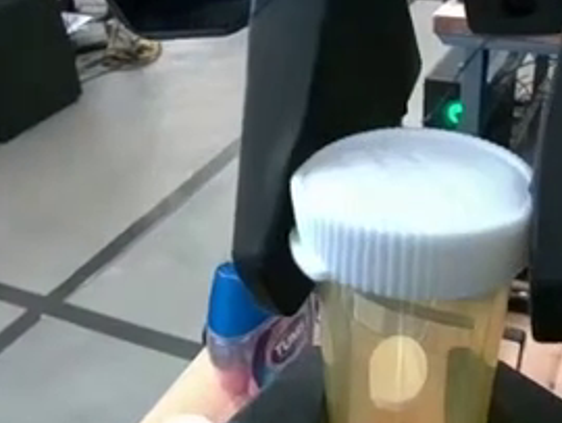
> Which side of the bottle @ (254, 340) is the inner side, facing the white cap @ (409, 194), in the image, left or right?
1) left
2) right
2) right
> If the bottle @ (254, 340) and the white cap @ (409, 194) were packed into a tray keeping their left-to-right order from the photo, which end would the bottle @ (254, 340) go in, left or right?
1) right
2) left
2) left
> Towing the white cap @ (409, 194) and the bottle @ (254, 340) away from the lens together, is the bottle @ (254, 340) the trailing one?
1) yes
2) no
2) no
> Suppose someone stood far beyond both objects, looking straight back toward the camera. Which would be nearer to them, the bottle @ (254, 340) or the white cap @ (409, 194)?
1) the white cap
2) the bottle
2) the bottle
